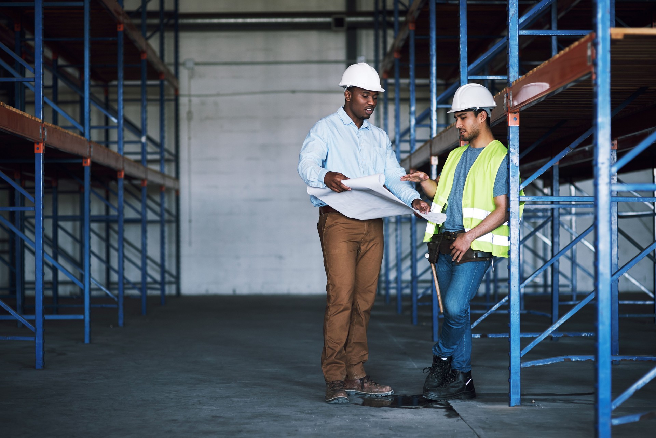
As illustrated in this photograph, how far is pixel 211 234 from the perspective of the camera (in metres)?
14.0

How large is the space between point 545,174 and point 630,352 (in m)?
4.02

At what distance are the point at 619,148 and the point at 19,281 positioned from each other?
794cm

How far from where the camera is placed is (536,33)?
180 inches

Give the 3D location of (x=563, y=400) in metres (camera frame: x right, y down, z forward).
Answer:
(1.58, 1.22, 4.19)

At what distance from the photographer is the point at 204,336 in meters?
7.75

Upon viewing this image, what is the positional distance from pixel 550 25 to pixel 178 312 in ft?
23.8

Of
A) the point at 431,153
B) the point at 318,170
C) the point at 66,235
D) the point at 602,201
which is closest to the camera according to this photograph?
the point at 602,201

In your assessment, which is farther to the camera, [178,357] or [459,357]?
[178,357]

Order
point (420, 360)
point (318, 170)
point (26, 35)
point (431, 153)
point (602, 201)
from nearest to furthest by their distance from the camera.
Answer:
1. point (602, 201)
2. point (318, 170)
3. point (420, 360)
4. point (431, 153)
5. point (26, 35)

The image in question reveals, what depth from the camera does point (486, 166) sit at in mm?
4094

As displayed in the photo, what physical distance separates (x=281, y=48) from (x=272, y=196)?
3383 millimetres

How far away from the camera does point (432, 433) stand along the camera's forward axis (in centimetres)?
342

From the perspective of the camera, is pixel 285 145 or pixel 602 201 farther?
pixel 285 145

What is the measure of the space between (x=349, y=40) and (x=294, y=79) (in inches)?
60.0

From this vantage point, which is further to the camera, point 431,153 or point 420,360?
point 431,153

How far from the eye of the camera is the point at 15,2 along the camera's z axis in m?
7.47

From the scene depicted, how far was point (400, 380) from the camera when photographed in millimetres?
4902

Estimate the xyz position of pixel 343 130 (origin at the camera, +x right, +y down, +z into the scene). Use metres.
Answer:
(0.11, -0.60, 4.25)

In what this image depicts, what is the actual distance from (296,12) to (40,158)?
932cm

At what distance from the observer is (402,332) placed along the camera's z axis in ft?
25.8

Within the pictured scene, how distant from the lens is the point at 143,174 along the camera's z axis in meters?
10.3

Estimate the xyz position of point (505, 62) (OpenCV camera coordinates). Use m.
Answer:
(2.64, -2.33, 9.28)
